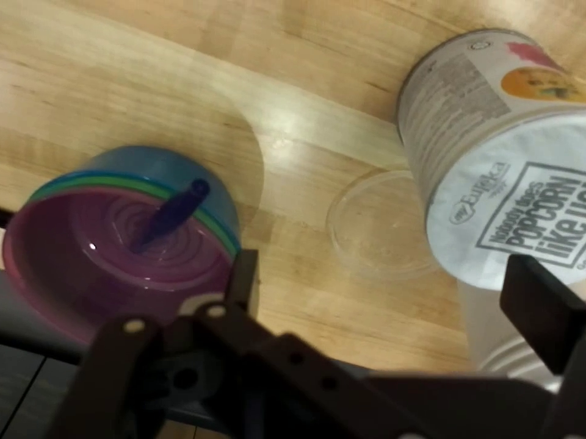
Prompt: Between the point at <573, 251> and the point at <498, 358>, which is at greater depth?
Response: the point at <498, 358>

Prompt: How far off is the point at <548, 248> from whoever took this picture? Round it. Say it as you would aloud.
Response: sixteen centimetres

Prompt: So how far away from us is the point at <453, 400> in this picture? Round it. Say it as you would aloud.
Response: nine centimetres

